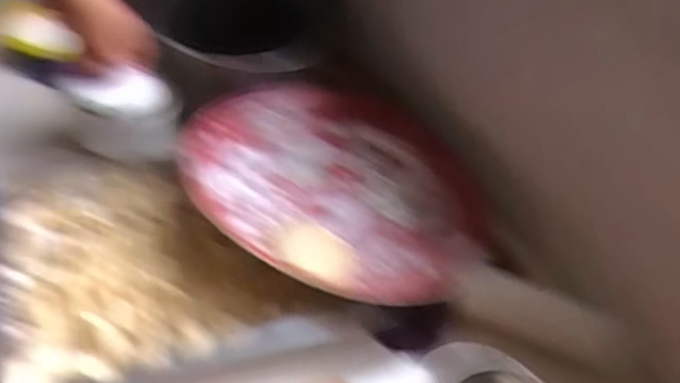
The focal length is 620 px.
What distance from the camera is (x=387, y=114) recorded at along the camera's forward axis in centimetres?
93.7

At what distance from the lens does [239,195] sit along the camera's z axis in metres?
0.70

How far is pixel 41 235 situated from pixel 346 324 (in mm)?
347

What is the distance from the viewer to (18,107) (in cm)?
86.7

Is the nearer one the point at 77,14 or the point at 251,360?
the point at 251,360

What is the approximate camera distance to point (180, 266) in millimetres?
670

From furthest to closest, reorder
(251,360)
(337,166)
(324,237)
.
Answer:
(337,166), (324,237), (251,360)

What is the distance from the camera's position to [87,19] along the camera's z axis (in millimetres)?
710

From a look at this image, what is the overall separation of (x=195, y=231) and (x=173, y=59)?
0.25m

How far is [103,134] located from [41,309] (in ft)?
0.76

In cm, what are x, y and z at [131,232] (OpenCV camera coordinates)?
(-23.3, 4.6, 69.7)

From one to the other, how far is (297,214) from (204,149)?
14.0 cm

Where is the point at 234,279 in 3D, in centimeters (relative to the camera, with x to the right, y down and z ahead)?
(-11.2, 9.3, 66.2)

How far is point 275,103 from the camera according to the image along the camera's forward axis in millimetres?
822

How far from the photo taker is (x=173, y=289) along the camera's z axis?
64.1cm

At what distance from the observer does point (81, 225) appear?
690mm

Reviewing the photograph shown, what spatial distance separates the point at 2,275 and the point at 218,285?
0.697ft

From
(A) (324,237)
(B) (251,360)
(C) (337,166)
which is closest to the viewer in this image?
(B) (251,360)

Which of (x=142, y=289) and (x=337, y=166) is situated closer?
(x=142, y=289)

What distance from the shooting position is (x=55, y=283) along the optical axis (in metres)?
0.63

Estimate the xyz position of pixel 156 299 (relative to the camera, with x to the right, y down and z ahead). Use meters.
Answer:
(-0.185, 0.109, 0.630)

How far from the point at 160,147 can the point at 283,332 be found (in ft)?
0.96

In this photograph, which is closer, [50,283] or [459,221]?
[50,283]
